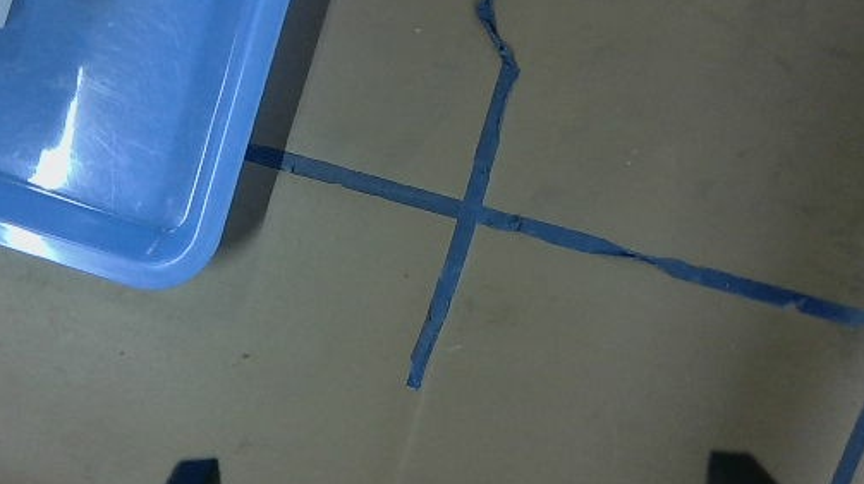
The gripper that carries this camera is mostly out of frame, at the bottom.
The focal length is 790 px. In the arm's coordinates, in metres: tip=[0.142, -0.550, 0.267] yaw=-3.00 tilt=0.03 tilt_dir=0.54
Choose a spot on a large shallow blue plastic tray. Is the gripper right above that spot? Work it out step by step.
Large shallow blue plastic tray: pixel (74, 134)
Spot straight below the gripper: (440, 243)
Gap right in the picture ≈ -0.189 m
Gap up in the picture ≈ 0.060 m
Picture right, in the arm's axes = (cos(yaw), sin(yaw)) = (cos(-3.00), sin(-3.00)) = (-0.990, -0.141)
Picture up, in the arm's axes = (-sin(yaw), cos(yaw)) = (0.141, -0.990)
Move = gap right * picture right + gap up * picture up = -0.189 * (-0.990, -0.141) + 0.060 * (0.141, -0.990) = (0.196, -0.033) m
Goal = tip + move = (0.142, -0.550) + (0.196, -0.033) = (0.338, -0.583) m
Distance to move = sqrt(0.196^2 + (-0.033)^2) = 0.199 m
Lined up (within 0.02 m)? 0.199 >= 0.02, so no
